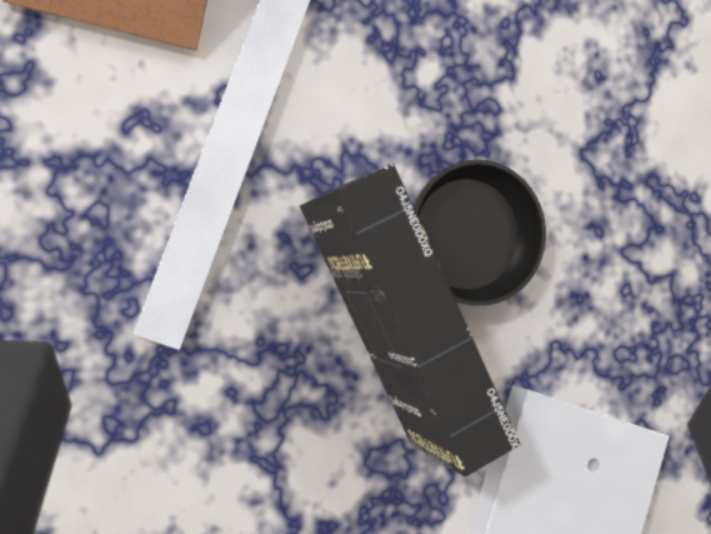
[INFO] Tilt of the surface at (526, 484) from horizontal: 0°
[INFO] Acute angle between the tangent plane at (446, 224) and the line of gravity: 90°
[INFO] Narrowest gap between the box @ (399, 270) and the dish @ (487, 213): 0.007 metres
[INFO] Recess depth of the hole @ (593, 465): 0.004 metres
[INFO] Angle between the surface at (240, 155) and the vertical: 90°
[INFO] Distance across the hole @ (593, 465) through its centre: 0.006 metres
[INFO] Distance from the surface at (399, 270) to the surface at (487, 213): 0.080 metres
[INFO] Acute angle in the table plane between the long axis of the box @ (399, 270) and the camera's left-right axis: 64°
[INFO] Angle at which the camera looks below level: 74°
